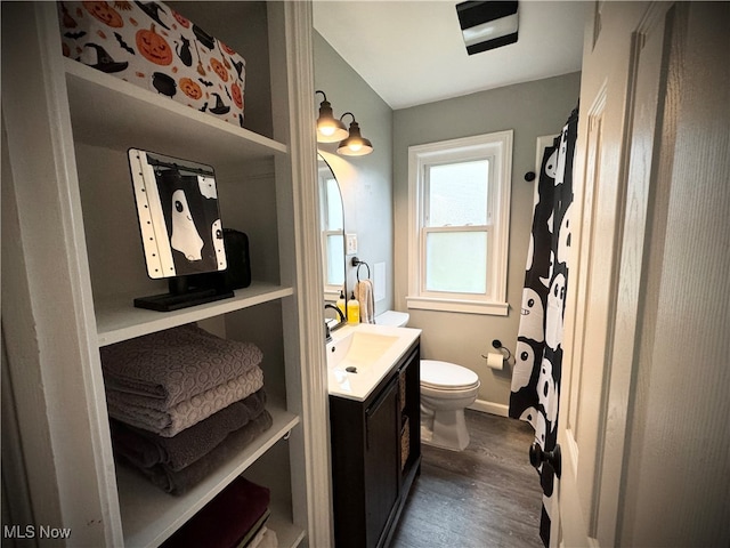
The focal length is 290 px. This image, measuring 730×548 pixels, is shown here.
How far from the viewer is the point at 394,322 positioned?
7.25ft

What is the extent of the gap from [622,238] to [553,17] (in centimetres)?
164

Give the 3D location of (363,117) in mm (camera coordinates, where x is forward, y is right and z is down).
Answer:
(1979, -12, -1065)

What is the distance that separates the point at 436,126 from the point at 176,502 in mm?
2516

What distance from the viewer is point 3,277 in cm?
36

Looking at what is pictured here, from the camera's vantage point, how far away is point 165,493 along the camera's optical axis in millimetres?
591

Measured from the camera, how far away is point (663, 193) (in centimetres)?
34

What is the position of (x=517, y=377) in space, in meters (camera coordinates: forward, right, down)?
(2.10, 1.10, 0.74)

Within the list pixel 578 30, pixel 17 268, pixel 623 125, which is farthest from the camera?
pixel 578 30

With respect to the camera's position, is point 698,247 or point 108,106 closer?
point 698,247

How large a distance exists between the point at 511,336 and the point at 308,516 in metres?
1.91

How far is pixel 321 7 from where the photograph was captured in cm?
134

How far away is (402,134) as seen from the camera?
239cm

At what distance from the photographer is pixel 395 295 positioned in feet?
8.54

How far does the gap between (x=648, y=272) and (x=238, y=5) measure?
1.04 meters

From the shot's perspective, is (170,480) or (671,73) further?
(170,480)

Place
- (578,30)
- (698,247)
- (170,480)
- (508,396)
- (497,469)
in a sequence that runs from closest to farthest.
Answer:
(698,247)
(170,480)
(578,30)
(497,469)
(508,396)

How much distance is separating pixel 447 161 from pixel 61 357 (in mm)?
2450

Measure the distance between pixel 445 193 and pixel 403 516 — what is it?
217 cm

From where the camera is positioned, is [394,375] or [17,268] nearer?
[17,268]

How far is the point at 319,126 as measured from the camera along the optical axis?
138cm

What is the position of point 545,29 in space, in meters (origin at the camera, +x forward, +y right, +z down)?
(1.51, 0.93, -1.27)

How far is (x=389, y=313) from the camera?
7.91 ft
